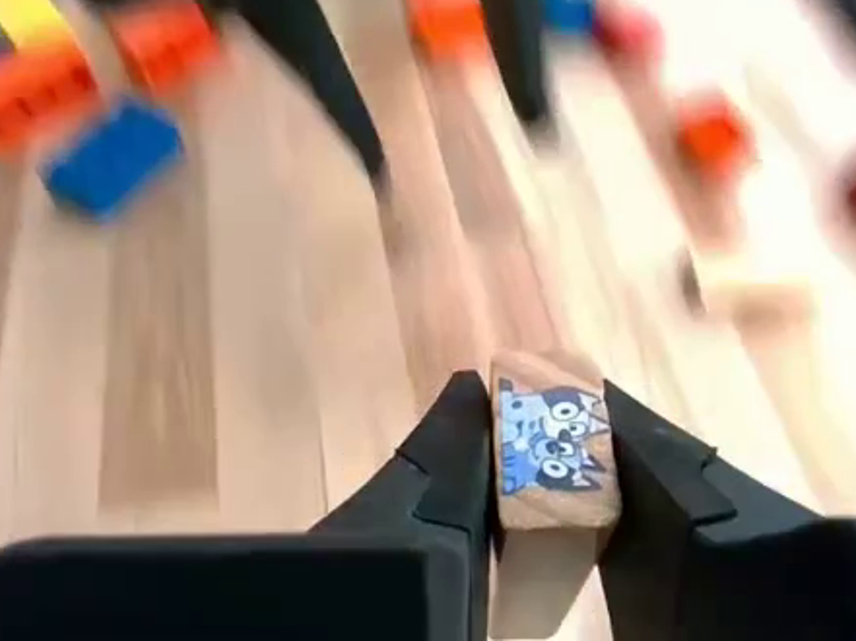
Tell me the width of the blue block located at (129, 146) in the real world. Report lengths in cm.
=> 3.9 centimeters or so.
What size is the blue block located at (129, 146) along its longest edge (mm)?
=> I'd put the blue block located at (129, 146) at 68 millimeters.
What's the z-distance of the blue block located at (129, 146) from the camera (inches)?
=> About 12.7 inches.
